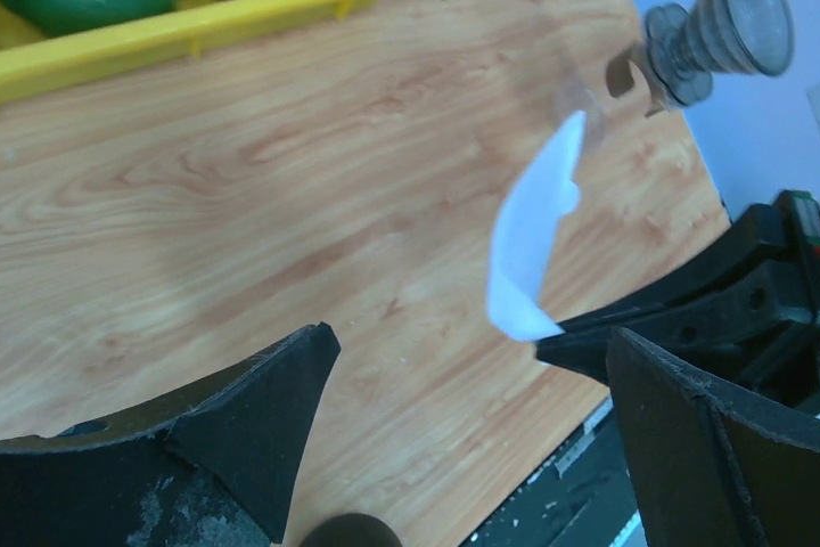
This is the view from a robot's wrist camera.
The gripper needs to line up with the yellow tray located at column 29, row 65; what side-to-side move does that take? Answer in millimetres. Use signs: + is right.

-235

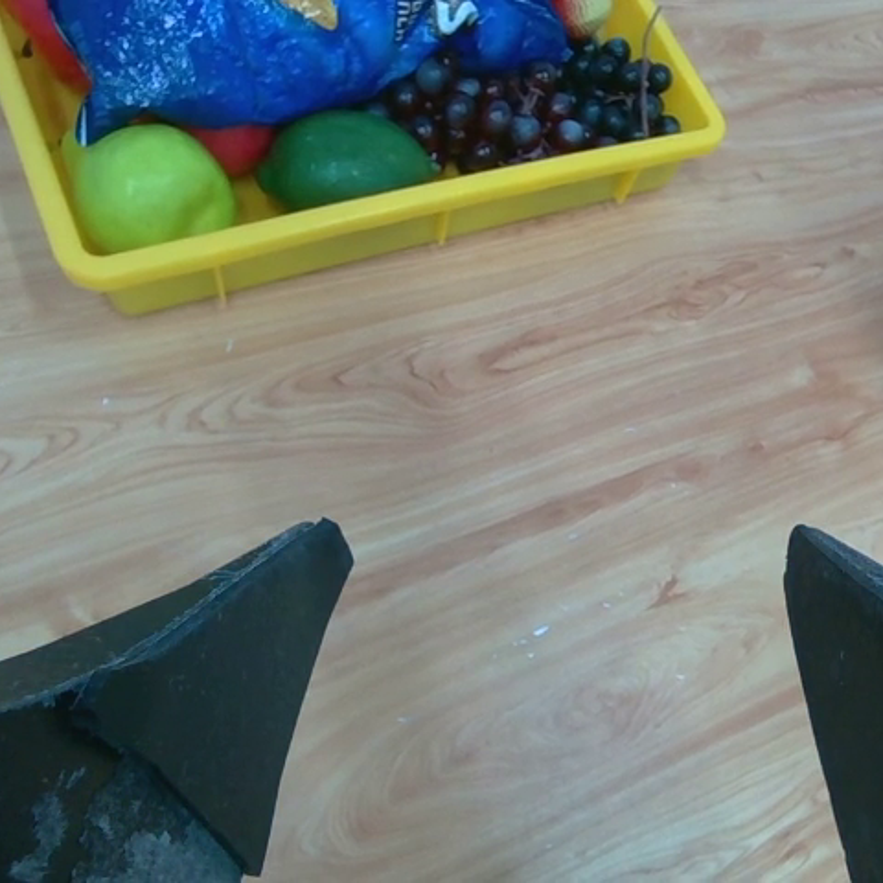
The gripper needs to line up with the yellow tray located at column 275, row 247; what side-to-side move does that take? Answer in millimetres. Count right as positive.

-137

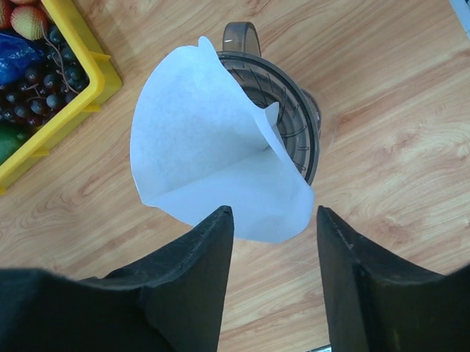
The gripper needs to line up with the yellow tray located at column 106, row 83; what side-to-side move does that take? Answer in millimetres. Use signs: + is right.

-210

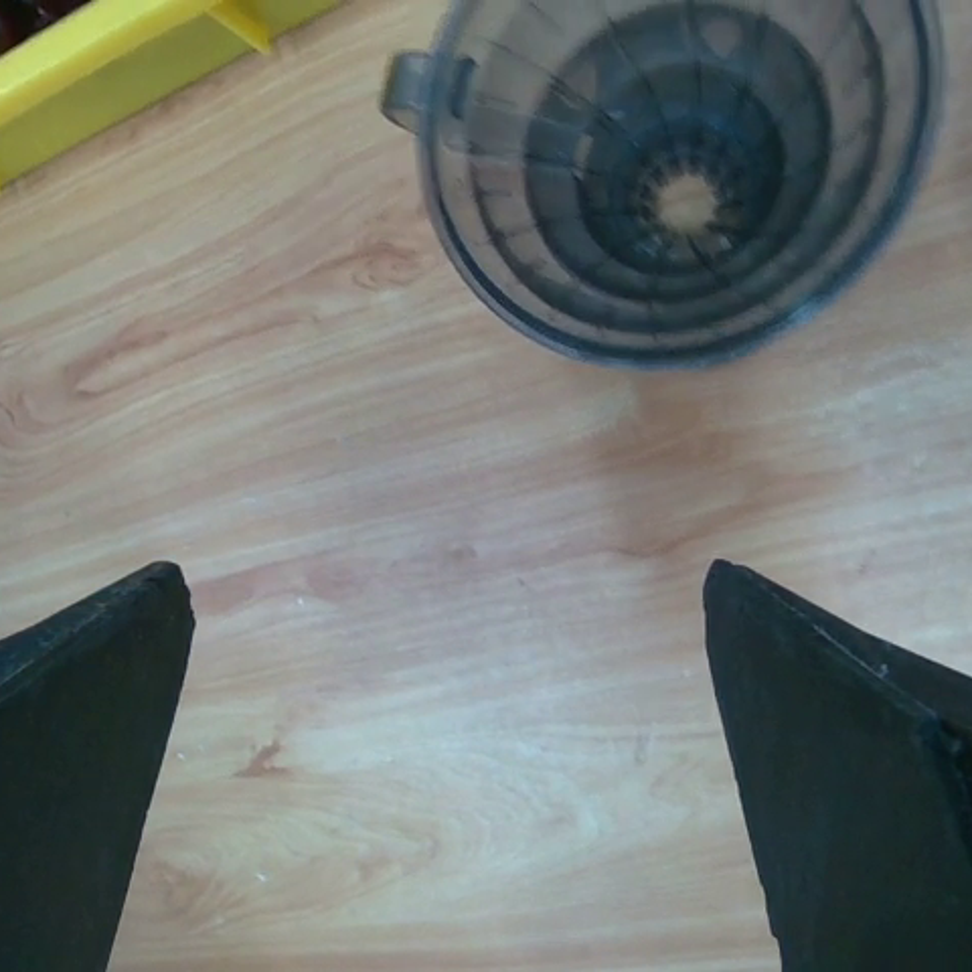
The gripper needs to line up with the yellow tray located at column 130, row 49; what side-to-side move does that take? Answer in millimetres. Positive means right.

-88

